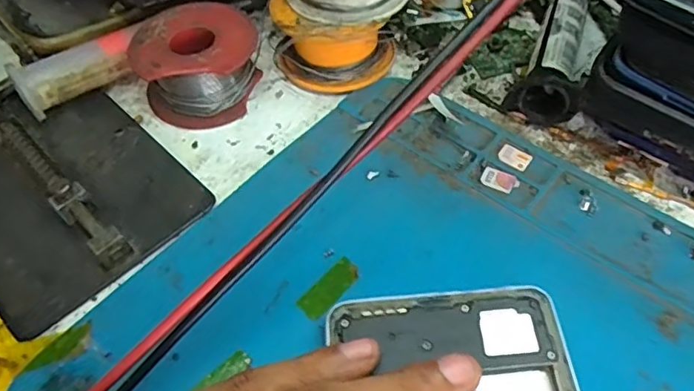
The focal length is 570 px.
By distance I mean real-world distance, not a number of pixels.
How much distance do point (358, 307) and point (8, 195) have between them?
14.5cm

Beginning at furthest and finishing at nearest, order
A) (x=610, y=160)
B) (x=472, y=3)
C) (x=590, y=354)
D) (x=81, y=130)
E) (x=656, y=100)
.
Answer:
1. (x=472, y=3)
2. (x=81, y=130)
3. (x=610, y=160)
4. (x=656, y=100)
5. (x=590, y=354)

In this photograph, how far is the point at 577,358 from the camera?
6.76 inches

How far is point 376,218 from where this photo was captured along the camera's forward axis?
213mm

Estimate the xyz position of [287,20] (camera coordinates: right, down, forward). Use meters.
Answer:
(-0.024, -0.072, 0.238)

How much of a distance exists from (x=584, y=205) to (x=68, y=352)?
0.607 feet

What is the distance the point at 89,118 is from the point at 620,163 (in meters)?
0.220

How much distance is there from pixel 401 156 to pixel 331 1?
0.230 feet

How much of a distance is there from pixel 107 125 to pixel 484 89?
6.40 inches

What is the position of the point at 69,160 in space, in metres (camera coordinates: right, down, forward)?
(-0.112, -0.014, 0.239)

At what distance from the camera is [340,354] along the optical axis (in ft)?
0.537

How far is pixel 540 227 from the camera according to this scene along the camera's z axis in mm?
205

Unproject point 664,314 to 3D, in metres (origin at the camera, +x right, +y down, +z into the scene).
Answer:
(0.105, 0.039, 0.182)

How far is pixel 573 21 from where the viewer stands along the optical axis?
0.247 m

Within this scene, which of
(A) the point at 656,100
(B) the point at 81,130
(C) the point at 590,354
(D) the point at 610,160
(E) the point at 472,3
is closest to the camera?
(C) the point at 590,354

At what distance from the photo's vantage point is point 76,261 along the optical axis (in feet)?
0.678

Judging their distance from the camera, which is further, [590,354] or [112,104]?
[112,104]

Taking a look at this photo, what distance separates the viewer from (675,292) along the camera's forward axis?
0.187 meters

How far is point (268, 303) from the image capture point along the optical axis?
194mm

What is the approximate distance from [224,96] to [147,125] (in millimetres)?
35

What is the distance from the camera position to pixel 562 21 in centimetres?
24.4

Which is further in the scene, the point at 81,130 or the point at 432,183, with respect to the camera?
the point at 81,130
